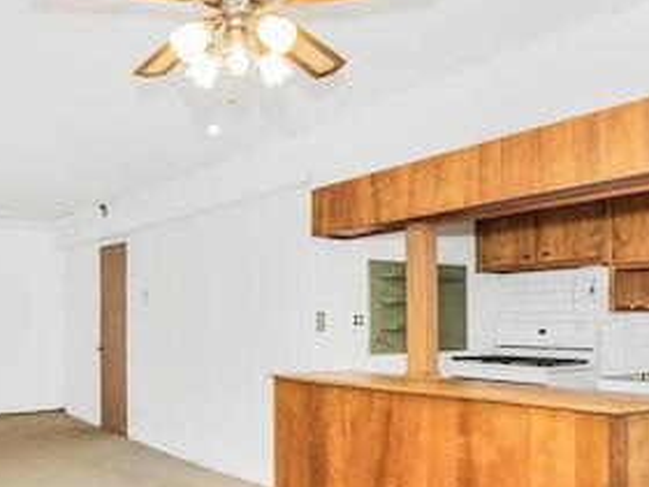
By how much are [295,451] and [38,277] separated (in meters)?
6.10

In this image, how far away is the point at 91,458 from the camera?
20.4ft

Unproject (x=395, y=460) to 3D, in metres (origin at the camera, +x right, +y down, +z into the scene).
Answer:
(0.35, 1.12, 3.59)

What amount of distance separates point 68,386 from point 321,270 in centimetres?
549

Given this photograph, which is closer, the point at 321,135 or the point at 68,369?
the point at 321,135

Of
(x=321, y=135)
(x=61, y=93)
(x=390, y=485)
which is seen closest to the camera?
(x=390, y=485)

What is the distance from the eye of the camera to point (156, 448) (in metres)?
6.70

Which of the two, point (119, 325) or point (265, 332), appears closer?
point (265, 332)

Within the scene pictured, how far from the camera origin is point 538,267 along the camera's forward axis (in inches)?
222

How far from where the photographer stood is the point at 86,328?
8.56m

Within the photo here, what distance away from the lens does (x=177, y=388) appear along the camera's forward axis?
6508 mm

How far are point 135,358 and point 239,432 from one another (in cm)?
219

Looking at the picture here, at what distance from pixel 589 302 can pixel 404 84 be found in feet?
7.70

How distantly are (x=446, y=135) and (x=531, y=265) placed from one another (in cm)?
177

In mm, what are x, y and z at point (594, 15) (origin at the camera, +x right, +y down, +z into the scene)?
(1201, -1006, 3518)

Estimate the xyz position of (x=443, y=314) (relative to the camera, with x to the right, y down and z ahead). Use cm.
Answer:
(93, 59, 579)

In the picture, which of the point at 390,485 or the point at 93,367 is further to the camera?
the point at 93,367

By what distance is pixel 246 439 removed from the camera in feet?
18.1

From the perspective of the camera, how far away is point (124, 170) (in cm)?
614

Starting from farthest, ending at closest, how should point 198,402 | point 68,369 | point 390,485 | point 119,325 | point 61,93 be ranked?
point 68,369 → point 119,325 → point 198,402 → point 61,93 → point 390,485

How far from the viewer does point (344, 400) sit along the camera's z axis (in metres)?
3.96

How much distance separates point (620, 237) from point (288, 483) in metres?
2.68

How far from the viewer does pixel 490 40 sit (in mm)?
3757
